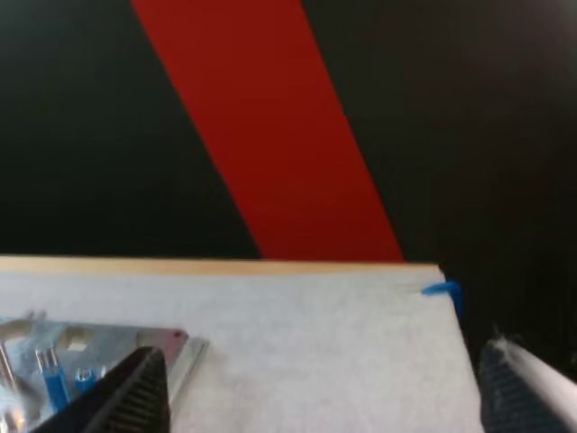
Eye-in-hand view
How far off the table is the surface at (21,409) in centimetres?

5.4 cm

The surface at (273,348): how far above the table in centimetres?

0.0 cm

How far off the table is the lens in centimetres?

42.9 cm

